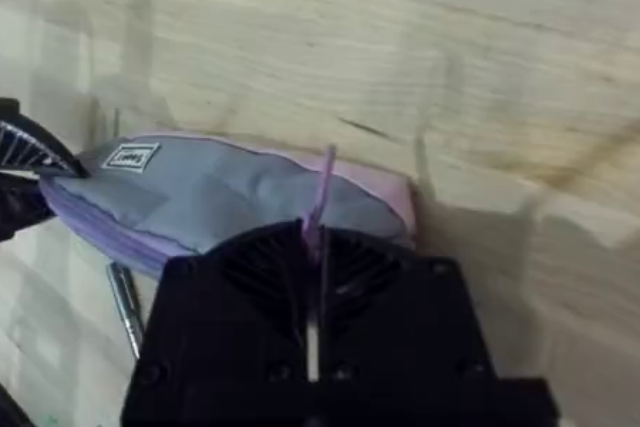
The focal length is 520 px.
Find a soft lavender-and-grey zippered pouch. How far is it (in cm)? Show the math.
Position in the image: (179, 191)
Edges: (60, 217), (394, 174)
Apparent size = √((394 − 60)² + (217 − 174)²) = 337 px
Actual size ≈ 17.2 cm
Depth = focal length × actual size ÷ apparent size = 520 × 17.2 ÷ 337 = 26.5 cm
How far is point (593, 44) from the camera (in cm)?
21.1
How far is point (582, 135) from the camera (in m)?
0.215
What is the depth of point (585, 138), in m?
0.214
